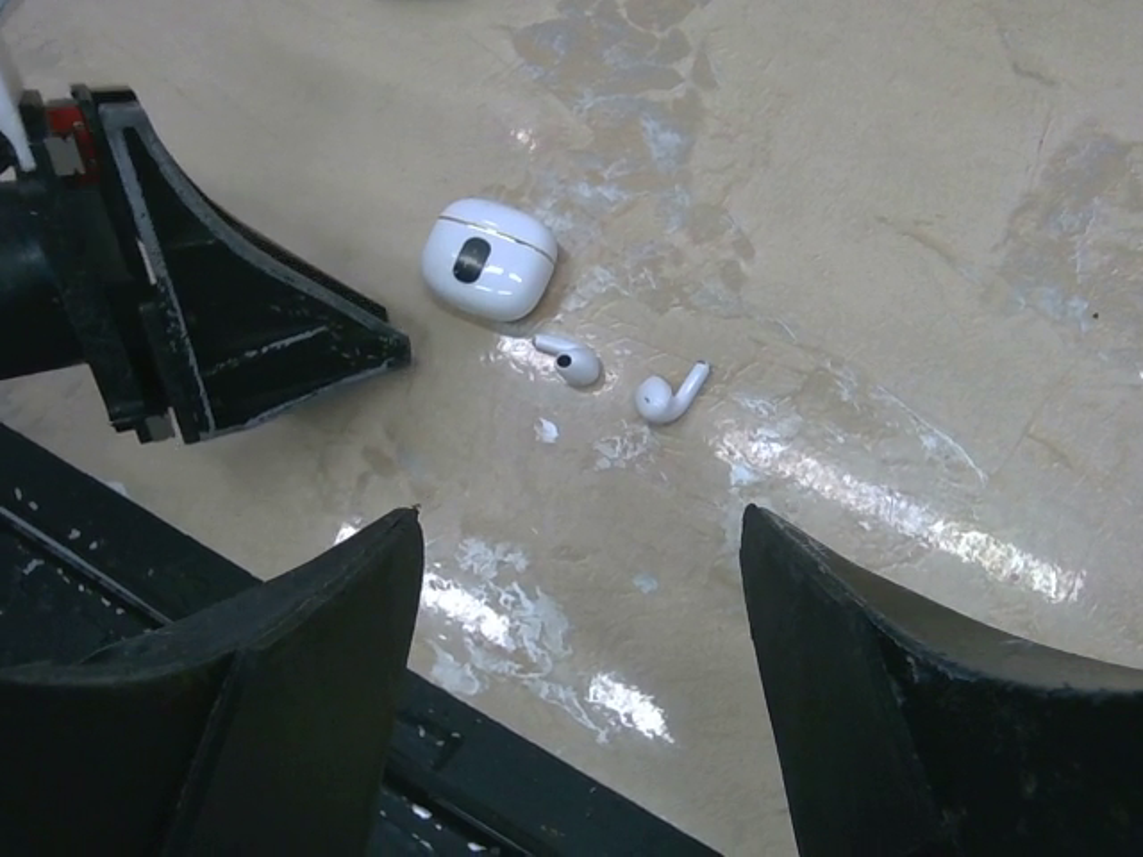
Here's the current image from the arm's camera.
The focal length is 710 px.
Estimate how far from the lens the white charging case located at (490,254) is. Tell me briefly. About 273 millimetres from the camera.
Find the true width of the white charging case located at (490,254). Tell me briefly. About 52 millimetres.
